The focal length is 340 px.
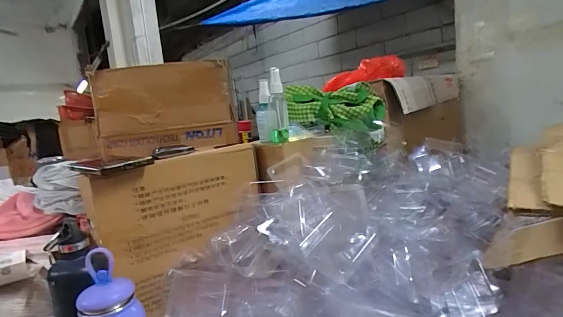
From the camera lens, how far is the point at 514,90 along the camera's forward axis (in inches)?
34.47

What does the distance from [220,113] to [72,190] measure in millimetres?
357

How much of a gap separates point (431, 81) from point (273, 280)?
25.11 inches

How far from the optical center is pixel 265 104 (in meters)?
0.669

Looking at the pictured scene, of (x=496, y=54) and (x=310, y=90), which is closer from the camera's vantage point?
(x=310, y=90)

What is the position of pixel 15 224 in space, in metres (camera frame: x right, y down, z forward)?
(-0.477, 0.118, 0.608)

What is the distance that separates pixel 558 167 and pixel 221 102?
65.4cm

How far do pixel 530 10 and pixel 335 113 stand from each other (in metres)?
0.550

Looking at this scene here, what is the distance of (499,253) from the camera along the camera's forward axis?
43.6cm

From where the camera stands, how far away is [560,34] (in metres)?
0.792

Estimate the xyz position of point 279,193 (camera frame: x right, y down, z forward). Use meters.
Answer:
(-0.004, 0.055, 0.540)

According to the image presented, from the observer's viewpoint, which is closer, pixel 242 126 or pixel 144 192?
pixel 144 192

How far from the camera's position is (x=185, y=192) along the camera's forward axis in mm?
576

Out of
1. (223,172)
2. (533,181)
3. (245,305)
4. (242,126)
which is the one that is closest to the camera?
(533,181)

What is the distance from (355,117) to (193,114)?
0.390m

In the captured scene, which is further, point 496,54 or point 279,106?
point 496,54

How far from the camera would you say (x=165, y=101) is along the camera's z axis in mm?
800

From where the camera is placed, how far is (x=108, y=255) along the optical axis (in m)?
0.394

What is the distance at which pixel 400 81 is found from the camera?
766 millimetres

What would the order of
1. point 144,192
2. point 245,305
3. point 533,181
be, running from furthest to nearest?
point 144,192, point 245,305, point 533,181

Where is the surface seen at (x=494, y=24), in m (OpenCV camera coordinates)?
(0.550, -0.344, 0.875)

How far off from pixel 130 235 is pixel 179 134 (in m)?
0.351

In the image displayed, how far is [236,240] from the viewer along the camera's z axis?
0.520m
